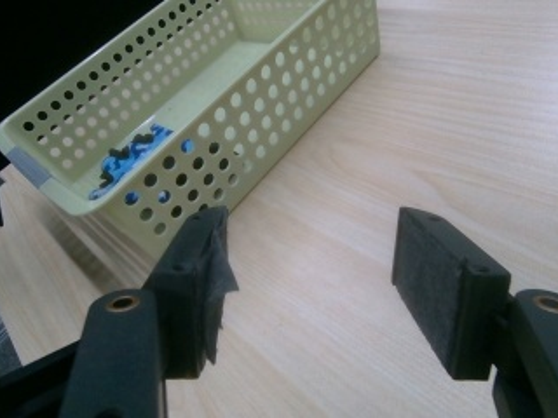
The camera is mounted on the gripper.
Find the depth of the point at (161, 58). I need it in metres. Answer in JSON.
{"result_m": 0.400}
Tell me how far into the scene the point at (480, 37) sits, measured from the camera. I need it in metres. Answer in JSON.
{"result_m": 0.310}
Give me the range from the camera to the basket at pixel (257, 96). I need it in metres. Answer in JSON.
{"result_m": 0.251}
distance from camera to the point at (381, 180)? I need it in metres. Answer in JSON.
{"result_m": 0.252}
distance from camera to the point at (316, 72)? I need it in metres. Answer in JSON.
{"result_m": 0.292}
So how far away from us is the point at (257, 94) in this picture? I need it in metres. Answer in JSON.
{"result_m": 0.250}
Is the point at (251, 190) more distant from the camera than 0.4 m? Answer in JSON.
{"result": false}
